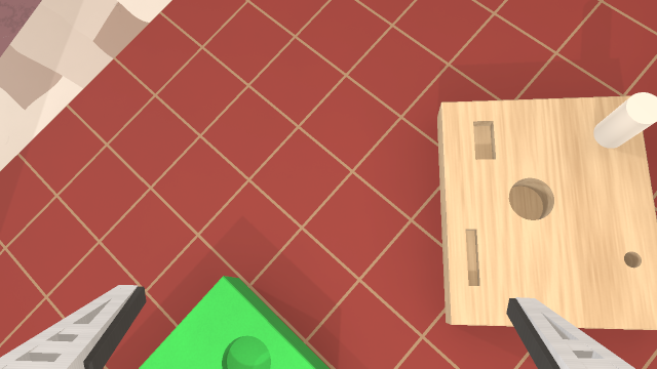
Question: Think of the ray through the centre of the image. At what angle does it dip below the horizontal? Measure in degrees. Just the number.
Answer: 74

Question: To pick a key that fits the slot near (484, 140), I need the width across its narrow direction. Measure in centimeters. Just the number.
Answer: 1

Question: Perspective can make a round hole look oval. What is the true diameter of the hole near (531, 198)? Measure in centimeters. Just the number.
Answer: 2

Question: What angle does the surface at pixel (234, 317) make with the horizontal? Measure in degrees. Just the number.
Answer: 0

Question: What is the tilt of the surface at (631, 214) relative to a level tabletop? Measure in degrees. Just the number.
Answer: 0

